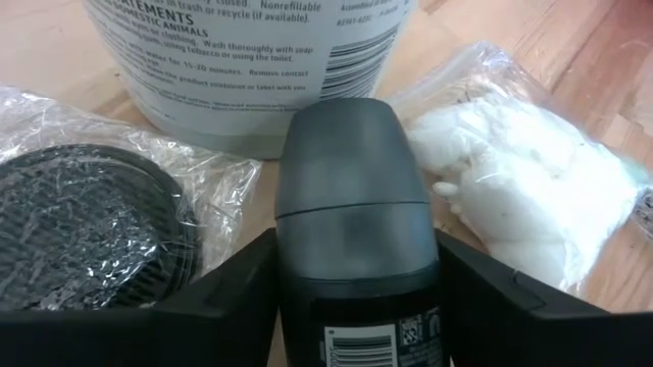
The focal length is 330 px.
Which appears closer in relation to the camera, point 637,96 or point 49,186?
point 49,186

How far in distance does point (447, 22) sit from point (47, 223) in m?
0.20

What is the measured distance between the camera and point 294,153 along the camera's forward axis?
0.09 metres

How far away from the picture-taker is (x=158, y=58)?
7.9cm

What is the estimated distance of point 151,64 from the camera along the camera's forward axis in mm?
83

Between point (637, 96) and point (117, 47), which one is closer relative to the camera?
point (117, 47)

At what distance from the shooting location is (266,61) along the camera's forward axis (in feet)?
0.26

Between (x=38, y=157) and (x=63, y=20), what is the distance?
0.07m

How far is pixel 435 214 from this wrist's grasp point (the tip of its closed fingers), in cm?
3.7

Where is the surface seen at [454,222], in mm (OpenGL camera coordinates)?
(48, -14, -127)

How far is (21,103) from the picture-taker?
0.11m

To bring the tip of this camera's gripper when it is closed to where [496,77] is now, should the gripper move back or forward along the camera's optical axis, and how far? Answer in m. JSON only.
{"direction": "forward", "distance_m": 0.061}

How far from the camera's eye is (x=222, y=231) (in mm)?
110

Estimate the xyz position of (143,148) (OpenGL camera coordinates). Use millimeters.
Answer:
(-63, 13, -112)

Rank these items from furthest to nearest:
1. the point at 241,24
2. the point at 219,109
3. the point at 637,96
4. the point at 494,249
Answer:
1. the point at 637,96
2. the point at 494,249
3. the point at 219,109
4. the point at 241,24

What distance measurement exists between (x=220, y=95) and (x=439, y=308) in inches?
3.09

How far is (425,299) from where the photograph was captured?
75mm

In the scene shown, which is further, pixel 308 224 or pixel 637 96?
pixel 637 96

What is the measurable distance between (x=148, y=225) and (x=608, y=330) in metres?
0.11

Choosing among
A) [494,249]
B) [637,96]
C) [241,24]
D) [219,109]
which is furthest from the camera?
[637,96]

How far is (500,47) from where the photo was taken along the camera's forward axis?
18.3 centimetres

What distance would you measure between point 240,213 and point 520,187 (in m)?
0.10

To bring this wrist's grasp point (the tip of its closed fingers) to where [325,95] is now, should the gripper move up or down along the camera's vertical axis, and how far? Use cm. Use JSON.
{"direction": "up", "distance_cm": 4.6}

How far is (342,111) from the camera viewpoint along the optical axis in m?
0.09

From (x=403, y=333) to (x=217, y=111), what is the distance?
0.08 meters

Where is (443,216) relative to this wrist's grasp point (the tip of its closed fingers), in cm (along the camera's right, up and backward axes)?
(3.4, 0.8, -1.8)

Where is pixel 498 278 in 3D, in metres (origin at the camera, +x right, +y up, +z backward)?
(0.037, -0.020, -0.071)
